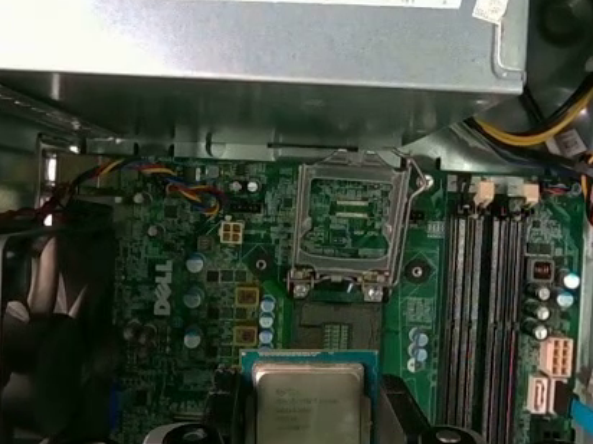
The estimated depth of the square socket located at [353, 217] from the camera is 27.4 cm.
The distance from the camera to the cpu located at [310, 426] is 15.6 cm.
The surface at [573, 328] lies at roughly 28.2 cm from the camera.
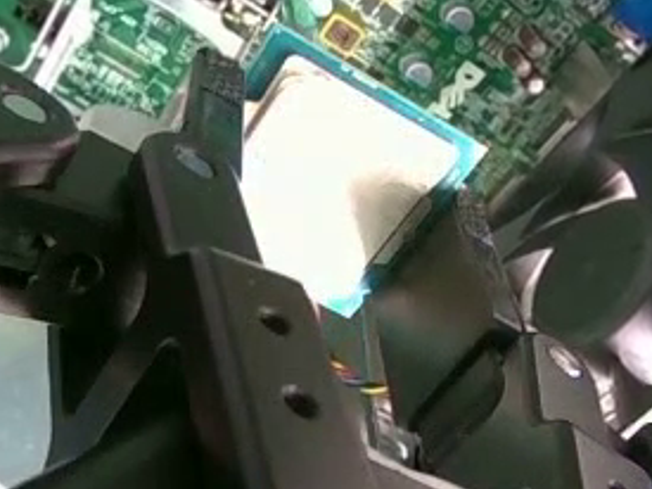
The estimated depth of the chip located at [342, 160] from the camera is 15.3 cm.
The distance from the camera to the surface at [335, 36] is 27.3 cm.
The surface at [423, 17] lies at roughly 27.8 cm from the camera.
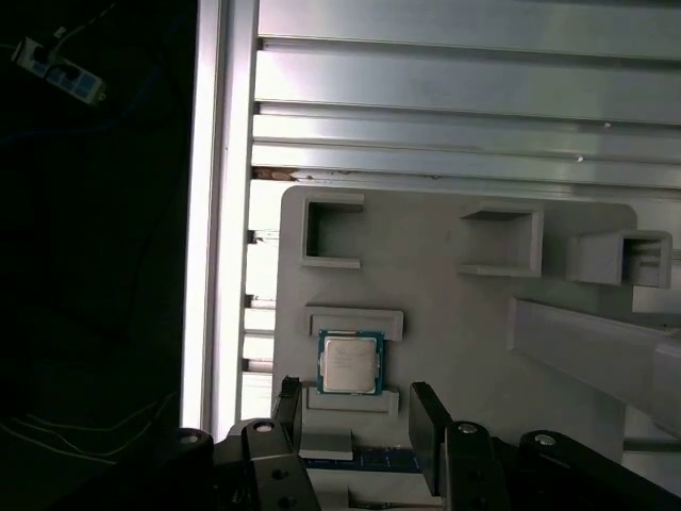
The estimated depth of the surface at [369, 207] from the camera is 25.4 cm.
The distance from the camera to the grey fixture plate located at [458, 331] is 25.5 cm.
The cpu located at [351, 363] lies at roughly 24.2 cm from the camera.
